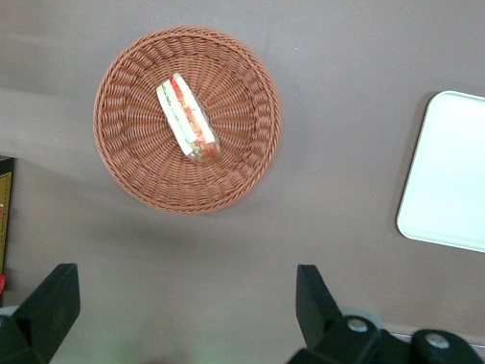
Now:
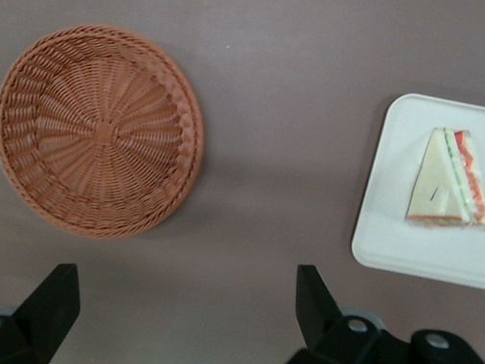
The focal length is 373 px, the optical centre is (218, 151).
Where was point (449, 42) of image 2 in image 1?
[478, 48]
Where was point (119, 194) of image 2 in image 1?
[196, 177]
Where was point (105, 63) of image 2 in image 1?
[191, 60]
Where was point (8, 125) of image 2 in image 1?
[105, 113]
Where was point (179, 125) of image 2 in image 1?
[254, 115]
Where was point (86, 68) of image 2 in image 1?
[174, 64]
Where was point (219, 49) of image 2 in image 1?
[288, 50]
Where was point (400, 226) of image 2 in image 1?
[437, 204]
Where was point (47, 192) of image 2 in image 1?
[134, 173]
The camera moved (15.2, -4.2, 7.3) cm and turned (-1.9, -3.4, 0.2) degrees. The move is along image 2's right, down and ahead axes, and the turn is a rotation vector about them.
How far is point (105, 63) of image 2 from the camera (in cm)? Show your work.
Match in image 1: (191, 60)
Lens distortion: small
With the camera's turn undone = (191, 60) rotated by (1.9, 3.4, -0.2) degrees = (213, 47)
Parallax in x = 213 - 105 = 108 px
Pixels from centre = 213 - 218 = -5 px
Depth = (focal length * move right - pixels from centre * move ahead) / parallax = (373 * 15.2 - (-5) * 7.3) / 108 = (5669.6 - (-36.5)) / 108 = 5706.1 / 108 = 52.8 cm
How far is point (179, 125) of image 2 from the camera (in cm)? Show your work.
Match in image 1: (254, 115)
Lens distortion: small
With the camera's turn undone = (254, 115) rotated by (1.9, 3.4, -0.2) degrees = (277, 102)
Parallax in x = 277 - 179 = 98 px
Pixels from centre = 277 - 218 = 59 px
Depth = (focal length * move right - pixels from centre * move ahead) / parallax = (373 * 15.2 - 59 * 7.3) / 98 = (5669.6 - 430.7) / 98 = 5238.9 / 98 = 53.5 cm
